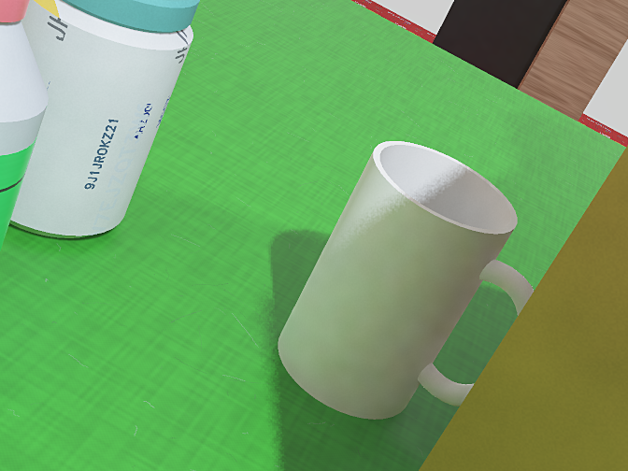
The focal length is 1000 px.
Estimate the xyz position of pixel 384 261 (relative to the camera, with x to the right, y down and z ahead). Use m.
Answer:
(0.029, 0.010, 0.408)

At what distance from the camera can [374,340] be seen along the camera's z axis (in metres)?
0.422

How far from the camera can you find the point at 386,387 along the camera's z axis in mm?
436

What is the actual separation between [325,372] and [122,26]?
16.9cm

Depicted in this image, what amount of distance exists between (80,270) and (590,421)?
0.264 m

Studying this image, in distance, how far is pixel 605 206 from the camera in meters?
0.238

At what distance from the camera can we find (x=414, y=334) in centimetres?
42.1

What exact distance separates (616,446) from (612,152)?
2.426 ft

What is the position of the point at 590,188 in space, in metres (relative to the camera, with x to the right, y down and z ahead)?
(0.232, -0.040, 0.835)

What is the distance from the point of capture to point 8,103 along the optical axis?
13.25 inches

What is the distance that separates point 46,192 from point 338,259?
5.19 inches

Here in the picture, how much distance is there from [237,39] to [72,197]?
0.363 m

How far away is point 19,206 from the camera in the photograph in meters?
0.445

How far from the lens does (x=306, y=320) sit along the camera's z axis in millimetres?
441

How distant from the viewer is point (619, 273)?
241mm

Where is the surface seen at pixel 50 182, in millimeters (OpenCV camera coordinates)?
(-114, -23, 438)

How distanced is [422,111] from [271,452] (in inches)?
18.54

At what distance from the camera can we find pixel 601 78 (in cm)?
231.8
